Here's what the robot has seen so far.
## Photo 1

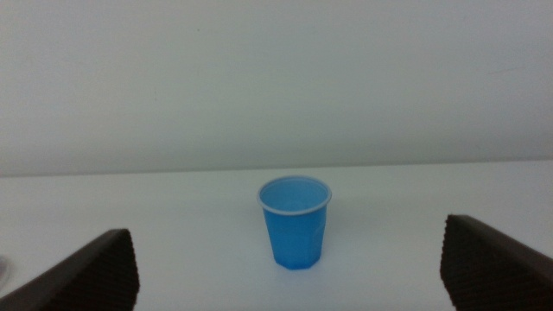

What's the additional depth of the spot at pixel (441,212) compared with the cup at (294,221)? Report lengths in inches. 4.7 inches
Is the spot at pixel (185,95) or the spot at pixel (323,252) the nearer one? the spot at pixel (323,252)
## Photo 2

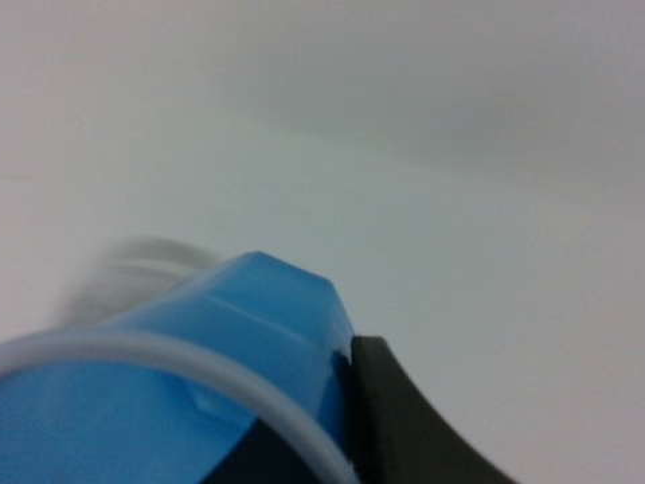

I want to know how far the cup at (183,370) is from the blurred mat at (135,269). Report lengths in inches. 3.9 inches
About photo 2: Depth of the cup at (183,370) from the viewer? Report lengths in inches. 5.7 inches
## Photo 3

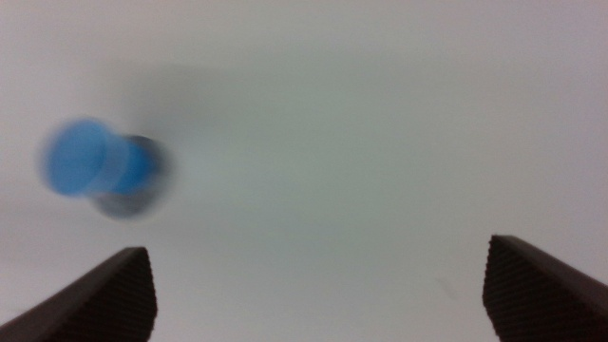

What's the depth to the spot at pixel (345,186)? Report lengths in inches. 15.2 inches
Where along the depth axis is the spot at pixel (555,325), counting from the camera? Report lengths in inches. 3.5 inches
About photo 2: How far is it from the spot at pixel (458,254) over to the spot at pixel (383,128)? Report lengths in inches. 2.1 inches
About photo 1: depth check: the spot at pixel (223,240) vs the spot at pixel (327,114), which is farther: the spot at pixel (327,114)
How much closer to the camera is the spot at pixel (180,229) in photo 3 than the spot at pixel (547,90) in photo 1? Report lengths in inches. 7.1 inches
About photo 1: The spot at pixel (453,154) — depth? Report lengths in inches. 25.1 inches
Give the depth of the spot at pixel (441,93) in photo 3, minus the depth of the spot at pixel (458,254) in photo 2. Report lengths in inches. 6.4 inches
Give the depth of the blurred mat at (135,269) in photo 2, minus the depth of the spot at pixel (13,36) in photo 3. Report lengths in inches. -9.4 inches
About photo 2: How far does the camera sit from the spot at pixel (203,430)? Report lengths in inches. 6.0 inches
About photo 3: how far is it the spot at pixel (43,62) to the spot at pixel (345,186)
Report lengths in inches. 13.8 inches
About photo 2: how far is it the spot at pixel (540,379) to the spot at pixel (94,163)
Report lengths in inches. 7.2 inches
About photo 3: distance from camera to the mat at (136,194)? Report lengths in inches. 16.3 inches
